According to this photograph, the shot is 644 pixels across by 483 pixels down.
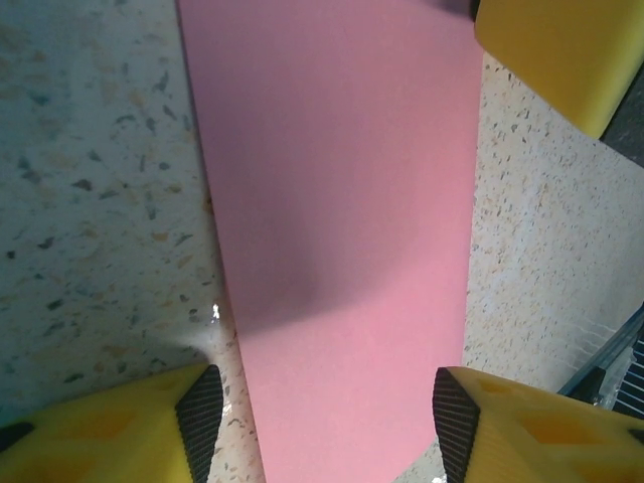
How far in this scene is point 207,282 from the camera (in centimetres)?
8.5

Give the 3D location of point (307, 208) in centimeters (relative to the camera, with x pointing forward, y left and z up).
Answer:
(9.6, 0.4, 0.8)

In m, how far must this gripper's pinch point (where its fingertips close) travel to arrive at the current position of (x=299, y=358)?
0.020

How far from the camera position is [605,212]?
10.55 inches

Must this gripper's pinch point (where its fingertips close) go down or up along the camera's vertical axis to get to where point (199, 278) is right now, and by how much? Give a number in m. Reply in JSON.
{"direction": "up", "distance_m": 0.026}

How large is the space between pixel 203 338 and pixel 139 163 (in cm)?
4.2

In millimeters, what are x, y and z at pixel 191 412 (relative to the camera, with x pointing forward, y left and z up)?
(75, 25, -33)

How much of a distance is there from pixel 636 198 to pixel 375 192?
31.4 cm

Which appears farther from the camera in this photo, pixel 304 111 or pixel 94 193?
pixel 304 111

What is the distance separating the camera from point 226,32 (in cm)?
7.1

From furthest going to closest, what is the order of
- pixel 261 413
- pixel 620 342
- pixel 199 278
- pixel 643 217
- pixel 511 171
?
1. pixel 620 342
2. pixel 643 217
3. pixel 511 171
4. pixel 261 413
5. pixel 199 278

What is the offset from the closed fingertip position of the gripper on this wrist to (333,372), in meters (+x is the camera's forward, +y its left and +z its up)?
(0.031, -0.002, -0.008)

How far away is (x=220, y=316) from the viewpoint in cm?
9.0

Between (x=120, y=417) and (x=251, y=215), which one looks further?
(x=251, y=215)

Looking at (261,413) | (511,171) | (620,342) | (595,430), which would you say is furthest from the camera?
(620,342)

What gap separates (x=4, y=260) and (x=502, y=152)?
6.04 inches

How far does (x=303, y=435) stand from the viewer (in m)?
0.125

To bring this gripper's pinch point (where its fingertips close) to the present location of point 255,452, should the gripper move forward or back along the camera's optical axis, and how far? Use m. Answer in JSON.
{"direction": "forward", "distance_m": 0.020}

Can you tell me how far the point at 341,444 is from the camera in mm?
142

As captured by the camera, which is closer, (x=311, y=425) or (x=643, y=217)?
(x=311, y=425)

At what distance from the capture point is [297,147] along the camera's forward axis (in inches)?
3.48

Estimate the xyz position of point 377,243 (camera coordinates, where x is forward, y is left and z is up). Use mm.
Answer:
(118, -17, -1)

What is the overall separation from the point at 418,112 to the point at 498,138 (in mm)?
51

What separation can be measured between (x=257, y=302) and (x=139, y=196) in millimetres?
38

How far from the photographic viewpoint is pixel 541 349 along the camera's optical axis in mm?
273

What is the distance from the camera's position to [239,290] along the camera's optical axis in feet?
0.299

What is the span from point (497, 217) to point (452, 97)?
0.218ft
